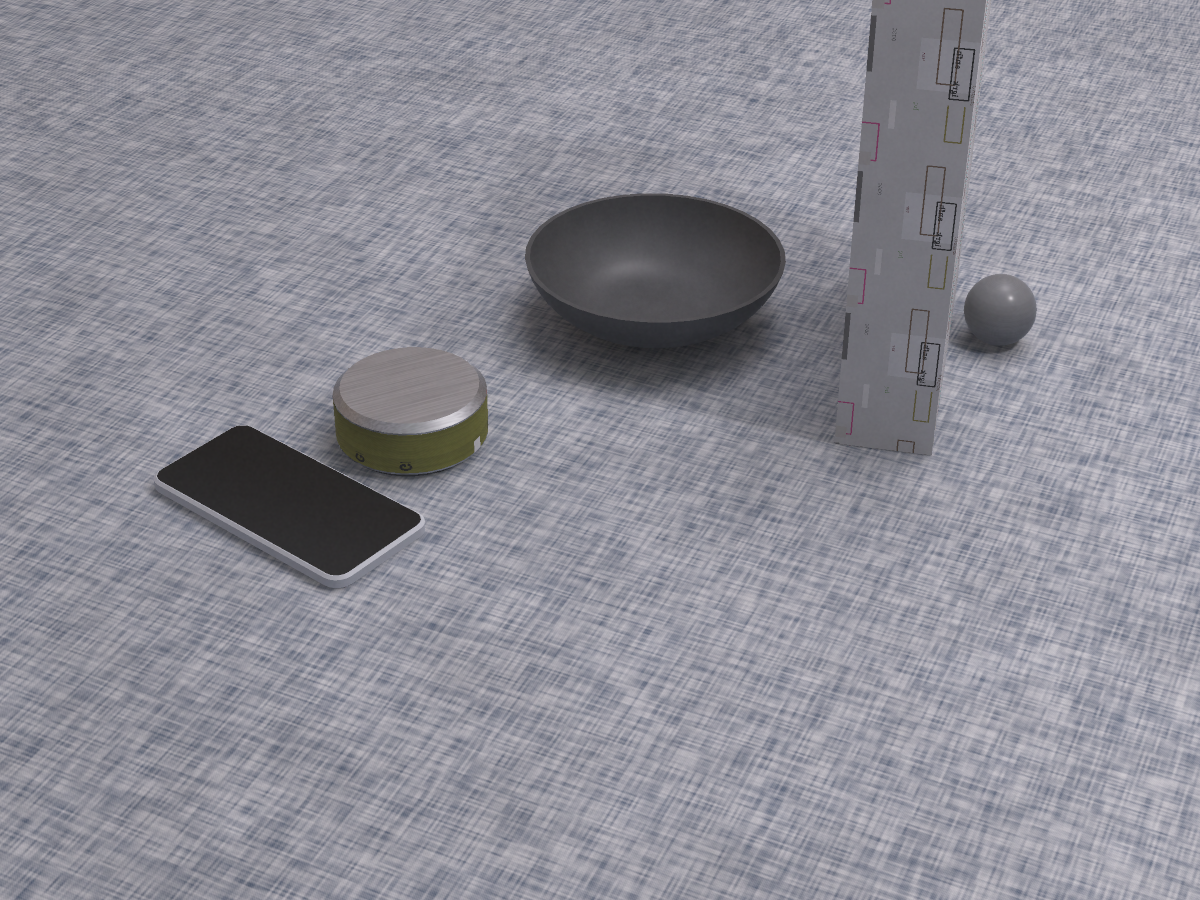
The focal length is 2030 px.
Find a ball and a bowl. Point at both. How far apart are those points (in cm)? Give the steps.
Ball: at (1000, 309), depth ~ 119.3 cm
Bowl: at (655, 268), depth ~ 128.3 cm
Offset across the image ~ 20.3 cm
Depth offset = 128.3 - 119.3 = 9.0 cm
Straight-line distance = sqrt(offset across the image**2 + depth offset**2) = sqrt(20.3**2 + 9.0**2) = 22.2 cm
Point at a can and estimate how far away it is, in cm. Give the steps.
Location: (410, 411)
Edge pixels: (334, 411), (487, 411)
Apparent span = 487 - 334 = 153 px
Actual span ~ 8.3 cm
Distance from the camera = focal length * actual span / apparent span = 2030 * 8.3 / 153 = 110.1 cm
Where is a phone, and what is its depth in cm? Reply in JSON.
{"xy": [290, 505], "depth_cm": 107.3}
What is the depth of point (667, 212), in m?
1.289
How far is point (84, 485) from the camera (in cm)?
110.1
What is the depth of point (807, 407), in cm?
116.6
